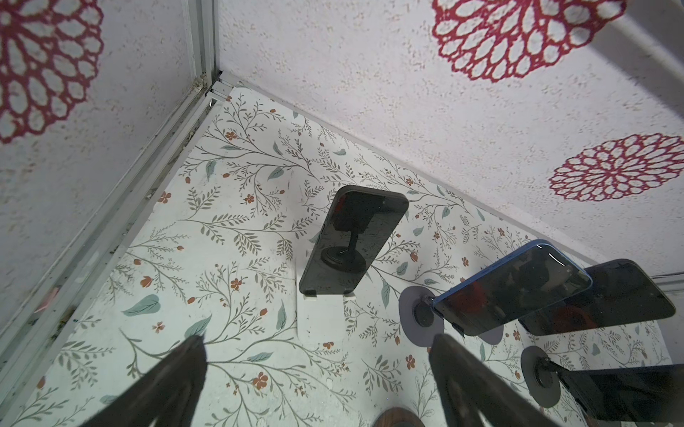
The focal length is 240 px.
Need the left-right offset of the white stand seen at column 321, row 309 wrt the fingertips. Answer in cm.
Left 0.5 cm.
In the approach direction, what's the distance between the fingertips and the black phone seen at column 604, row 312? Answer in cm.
About 14.9 cm.
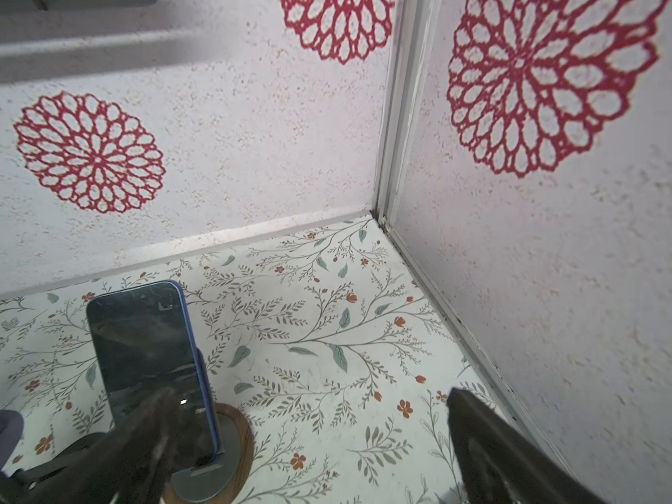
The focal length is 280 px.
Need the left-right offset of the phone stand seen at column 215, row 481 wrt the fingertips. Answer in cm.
Left 9.7 cm.
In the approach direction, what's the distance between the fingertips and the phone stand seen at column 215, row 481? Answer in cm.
About 8.6 cm.
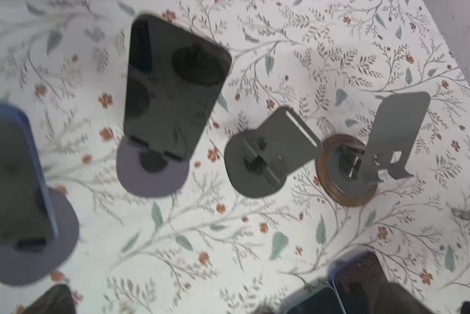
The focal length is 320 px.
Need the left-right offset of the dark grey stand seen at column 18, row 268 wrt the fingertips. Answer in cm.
Left 19.6 cm.
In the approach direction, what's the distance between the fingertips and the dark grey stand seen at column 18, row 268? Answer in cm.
About 13.9 cm.
